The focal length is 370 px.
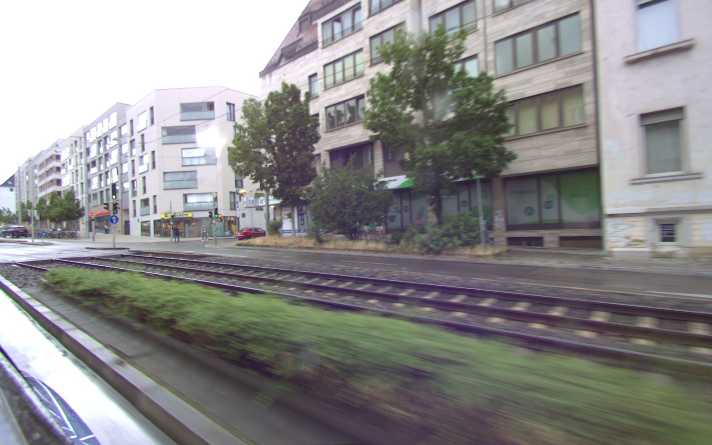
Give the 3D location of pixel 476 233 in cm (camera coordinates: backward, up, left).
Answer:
(-1595, -52, -542)

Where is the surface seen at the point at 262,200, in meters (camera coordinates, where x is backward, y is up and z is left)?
(-32.63, 1.81, 7.76)

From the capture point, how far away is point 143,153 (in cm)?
5090

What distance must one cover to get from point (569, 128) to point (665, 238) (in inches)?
243

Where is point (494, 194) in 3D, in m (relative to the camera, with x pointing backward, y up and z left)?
(-20.18, 1.40, -7.86)

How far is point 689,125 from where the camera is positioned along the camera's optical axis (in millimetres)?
12208

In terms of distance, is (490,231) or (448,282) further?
(490,231)

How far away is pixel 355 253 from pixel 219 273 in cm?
848

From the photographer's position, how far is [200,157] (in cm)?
4746

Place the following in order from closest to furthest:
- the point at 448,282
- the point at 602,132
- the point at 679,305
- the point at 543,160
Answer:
the point at 679,305 → the point at 448,282 → the point at 602,132 → the point at 543,160

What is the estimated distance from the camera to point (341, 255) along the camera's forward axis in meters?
20.1

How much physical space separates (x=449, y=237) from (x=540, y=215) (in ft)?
19.7

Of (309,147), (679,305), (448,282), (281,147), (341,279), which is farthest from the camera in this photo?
(281,147)

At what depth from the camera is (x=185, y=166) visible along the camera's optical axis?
47.6 m

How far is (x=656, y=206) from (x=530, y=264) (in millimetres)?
4430

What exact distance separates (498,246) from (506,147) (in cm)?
476

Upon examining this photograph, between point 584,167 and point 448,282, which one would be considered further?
point 584,167

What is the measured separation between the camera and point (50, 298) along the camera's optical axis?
6.96 metres

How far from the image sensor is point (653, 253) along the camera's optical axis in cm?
1270

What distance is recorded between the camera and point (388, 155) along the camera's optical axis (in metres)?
28.6

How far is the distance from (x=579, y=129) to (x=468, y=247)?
23.6 ft

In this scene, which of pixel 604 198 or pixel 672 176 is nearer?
pixel 672 176

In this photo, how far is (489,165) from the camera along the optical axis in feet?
53.0
